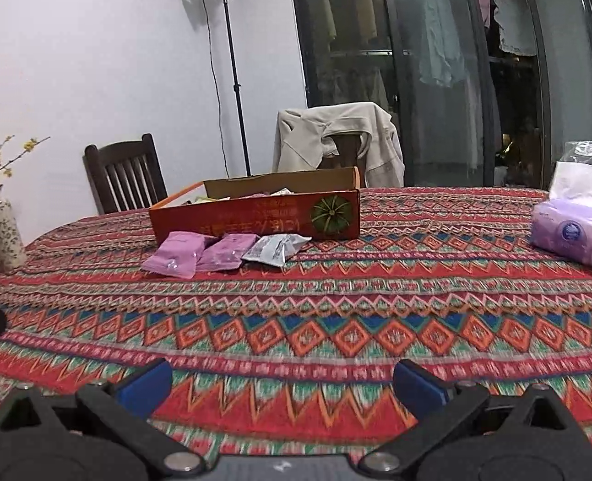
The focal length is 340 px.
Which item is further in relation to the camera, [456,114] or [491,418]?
[456,114]

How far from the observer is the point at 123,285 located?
41.2 centimetres

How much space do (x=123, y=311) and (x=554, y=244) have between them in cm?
54.8

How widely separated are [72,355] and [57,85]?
3.254 feet

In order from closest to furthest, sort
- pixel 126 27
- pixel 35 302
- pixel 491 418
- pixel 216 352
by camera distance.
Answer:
pixel 491 418 → pixel 216 352 → pixel 35 302 → pixel 126 27

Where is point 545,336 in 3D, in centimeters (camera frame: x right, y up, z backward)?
(21.4, -7.3, -22.4)

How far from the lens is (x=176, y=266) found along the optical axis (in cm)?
42.2

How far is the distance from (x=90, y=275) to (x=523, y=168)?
11.849ft

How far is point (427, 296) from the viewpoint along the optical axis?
1.023ft

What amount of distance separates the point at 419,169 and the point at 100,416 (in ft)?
7.552

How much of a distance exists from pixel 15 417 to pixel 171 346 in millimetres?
229

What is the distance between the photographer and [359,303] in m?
0.314

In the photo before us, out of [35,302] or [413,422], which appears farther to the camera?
[35,302]

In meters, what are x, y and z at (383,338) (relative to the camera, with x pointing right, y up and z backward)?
(0.071, -0.077, -0.259)

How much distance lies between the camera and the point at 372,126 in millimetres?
1315

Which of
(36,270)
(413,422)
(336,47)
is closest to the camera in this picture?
(413,422)

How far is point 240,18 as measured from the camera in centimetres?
173.2

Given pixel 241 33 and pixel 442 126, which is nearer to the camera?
pixel 241 33

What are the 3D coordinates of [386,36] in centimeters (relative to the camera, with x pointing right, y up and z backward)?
(58.2, 133.2, -186.3)

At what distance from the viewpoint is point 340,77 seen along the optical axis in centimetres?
201.6

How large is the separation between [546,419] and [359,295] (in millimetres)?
265

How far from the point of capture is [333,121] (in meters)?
1.356

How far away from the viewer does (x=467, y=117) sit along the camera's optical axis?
6.408ft
